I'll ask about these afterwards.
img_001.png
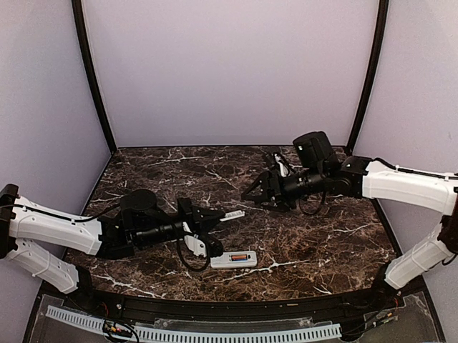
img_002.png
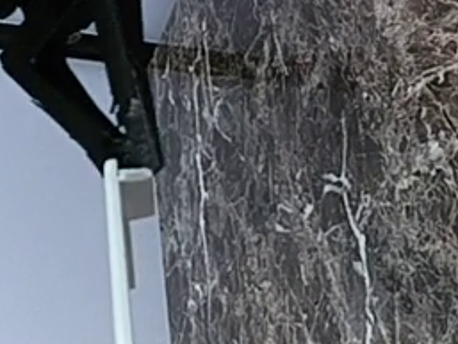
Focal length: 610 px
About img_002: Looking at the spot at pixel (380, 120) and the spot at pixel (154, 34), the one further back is the spot at pixel (154, 34).
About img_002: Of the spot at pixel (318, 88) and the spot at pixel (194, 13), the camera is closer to the spot at pixel (318, 88).
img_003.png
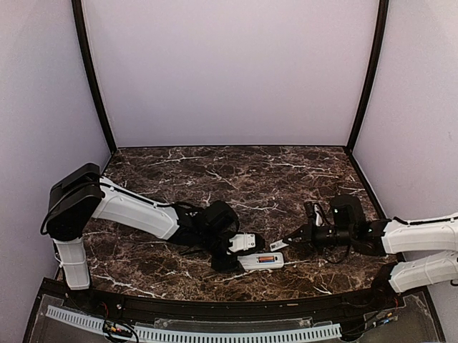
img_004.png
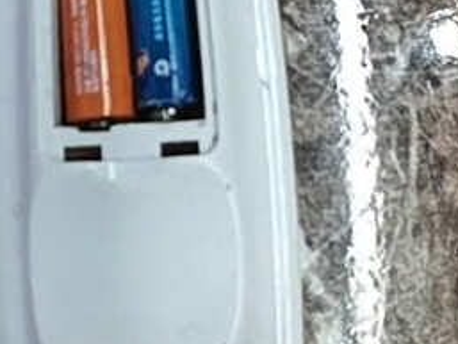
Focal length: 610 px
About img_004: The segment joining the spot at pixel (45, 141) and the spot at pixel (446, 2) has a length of 81 mm.
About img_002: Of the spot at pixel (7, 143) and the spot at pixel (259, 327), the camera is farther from the spot at pixel (7, 143).
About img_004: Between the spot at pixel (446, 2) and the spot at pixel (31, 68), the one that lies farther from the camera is the spot at pixel (446, 2).
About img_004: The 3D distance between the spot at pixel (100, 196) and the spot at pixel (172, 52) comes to 23 mm.
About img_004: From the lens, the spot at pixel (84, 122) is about 82 mm away.
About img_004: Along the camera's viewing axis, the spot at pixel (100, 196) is 82 mm out.
